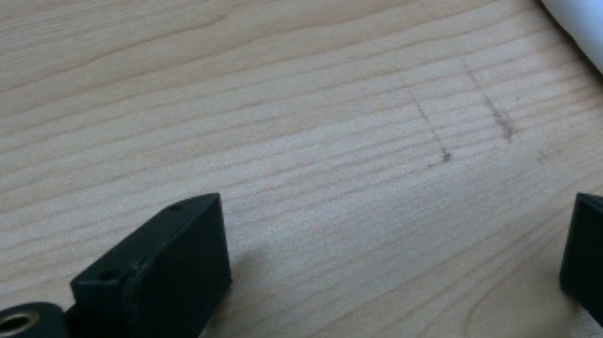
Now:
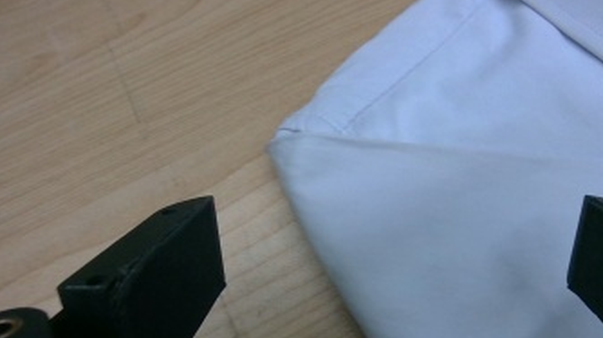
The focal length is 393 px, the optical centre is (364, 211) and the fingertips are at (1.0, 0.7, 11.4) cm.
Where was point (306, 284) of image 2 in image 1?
[562, 81]
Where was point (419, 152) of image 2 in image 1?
out of view
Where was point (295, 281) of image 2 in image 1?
[551, 77]
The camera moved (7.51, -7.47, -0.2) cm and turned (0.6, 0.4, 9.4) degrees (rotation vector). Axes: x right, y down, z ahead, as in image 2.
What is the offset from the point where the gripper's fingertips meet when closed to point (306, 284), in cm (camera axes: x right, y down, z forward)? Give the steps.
Match in image 1: (562, 81)
Lens distortion: small
Without the rotation = (562, 81) rotated by (-0.6, -0.4, -9.4) degrees = (534, 56)
Shift in x = 534 - 306 = 228 px
Pixels from centre = 534 - 364 = 170 px
Depth = (focal length * move right - pixels from centre * move ahead) / shift = (393 * 7.51 - 170 * (-0.2)) / 228 = (2951.43 - (-34)) / 228 = 2985.43 / 228 = 13.1 cm
Right of the camera = (x - centre x) * depth / focal length = (306 - 364) * 13.1 / 393 = -1.9 cm
Down from the camera = (y - centre y) * depth / focal length = (284 - 211) * 13.1 / 393 = 2.4 cm
From the fingertips = (right, down, depth) - fingertips = (-1.9, 2.4, 13.1) - (1.0, 0.7, 11.4) = (-2.9, 1.7, 1.7) cm
Between the fingers? no
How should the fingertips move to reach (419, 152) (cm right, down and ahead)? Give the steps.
Match in image 1: out of view, so can't triangulate
Depth by eye ≈ 13.8 cm
Right of the camera = (x - centre x) * depth / focal length = (419 - 364) * 13.8 / 393 = 1.9 cm
Down from the camera = (y - centre y) * depth / focal length = (152 - 211) * 13.8 / 393 = -2.1 cm
From the fingertips = (right, down, depth) - fingertips = (1.9, -2.1, 13.8) - (1.0, 0.7, 11.4) = (0.9, -2.8, 2.4) cm
Between the fingers? no
